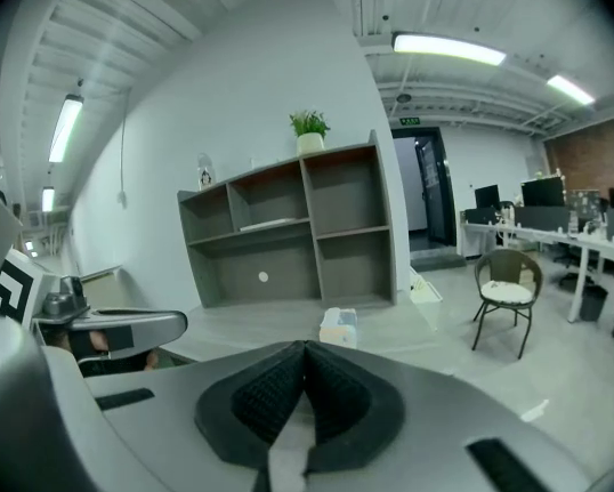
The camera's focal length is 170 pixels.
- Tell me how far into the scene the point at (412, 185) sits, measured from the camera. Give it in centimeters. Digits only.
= 324
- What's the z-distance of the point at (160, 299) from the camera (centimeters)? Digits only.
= 102
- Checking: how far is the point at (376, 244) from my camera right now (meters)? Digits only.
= 0.64
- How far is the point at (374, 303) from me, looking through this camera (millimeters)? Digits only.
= 583
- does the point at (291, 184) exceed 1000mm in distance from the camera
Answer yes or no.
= no
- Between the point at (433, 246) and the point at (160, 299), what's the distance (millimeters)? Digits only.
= 4254
